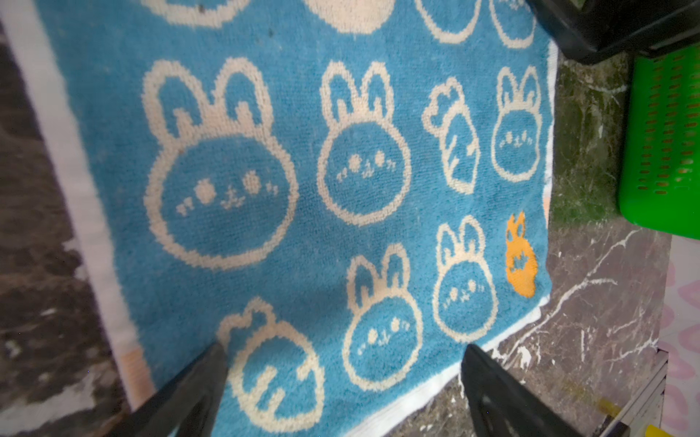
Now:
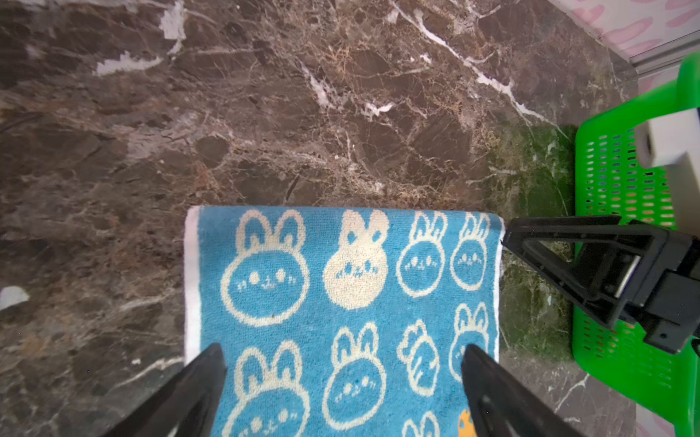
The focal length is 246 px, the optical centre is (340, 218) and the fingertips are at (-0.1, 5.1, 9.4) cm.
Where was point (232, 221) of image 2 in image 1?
out of view
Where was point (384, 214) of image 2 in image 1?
out of view
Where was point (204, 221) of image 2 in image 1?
out of view
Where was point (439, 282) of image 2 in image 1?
[476, 25]
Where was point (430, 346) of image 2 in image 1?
[466, 121]
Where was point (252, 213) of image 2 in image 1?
out of view
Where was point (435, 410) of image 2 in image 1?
[476, 213]
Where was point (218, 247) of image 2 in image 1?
out of view
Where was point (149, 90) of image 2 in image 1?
out of view
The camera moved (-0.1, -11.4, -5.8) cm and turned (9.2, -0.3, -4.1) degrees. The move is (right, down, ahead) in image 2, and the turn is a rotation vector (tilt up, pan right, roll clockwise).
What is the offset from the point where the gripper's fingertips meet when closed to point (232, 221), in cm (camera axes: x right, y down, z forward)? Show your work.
Match in image 1: out of view, so can't triangulate
Depth by eye ≈ 13.8 cm
Right of the camera = (x - centre x) × depth / focal length = (232 - 340) × 13.8 / 246 = -6.1 cm
Down from the camera = (y - centre y) × depth / focal length = (221 - 218) × 13.8 / 246 = 0.2 cm
From the fingertips = (right, down, depth) - fingertips = (-6.1, 0.2, 13.8) - (-0.1, 5.1, 9.4) = (-6.0, -4.9, 4.4) cm
Between the fingers? no
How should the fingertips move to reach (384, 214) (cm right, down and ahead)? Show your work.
Match in image 1: out of view, so can't triangulate
Depth by eye ≈ 18.3 cm
Right of the camera = (x - centre x) × depth / focal length = (384 - 340) × 18.3 / 246 = 3.3 cm
Down from the camera = (y - centre y) × depth / focal length = (214 - 218) × 18.3 / 246 = -0.3 cm
From the fingertips = (right, down, depth) - fingertips = (3.3, -0.3, 18.3) - (-0.1, 5.1, 9.4) = (3.4, -5.4, 8.9) cm
Between the fingers? no
